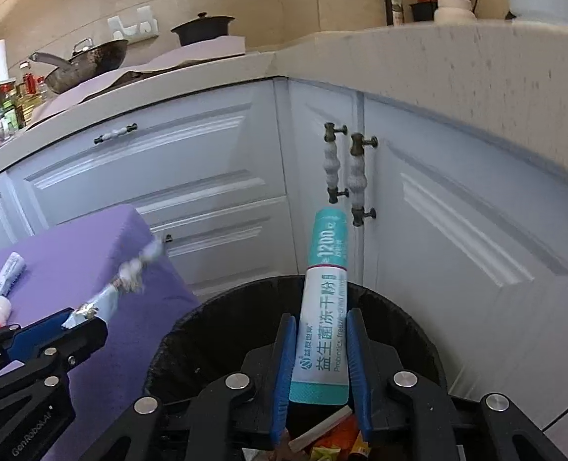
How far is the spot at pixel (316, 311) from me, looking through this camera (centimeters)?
11.7
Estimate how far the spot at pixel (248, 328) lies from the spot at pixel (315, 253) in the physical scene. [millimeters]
234
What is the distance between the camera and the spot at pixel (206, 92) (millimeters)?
630
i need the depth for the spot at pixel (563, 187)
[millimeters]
104
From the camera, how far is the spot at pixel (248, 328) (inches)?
13.3
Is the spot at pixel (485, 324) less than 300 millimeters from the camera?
Yes.
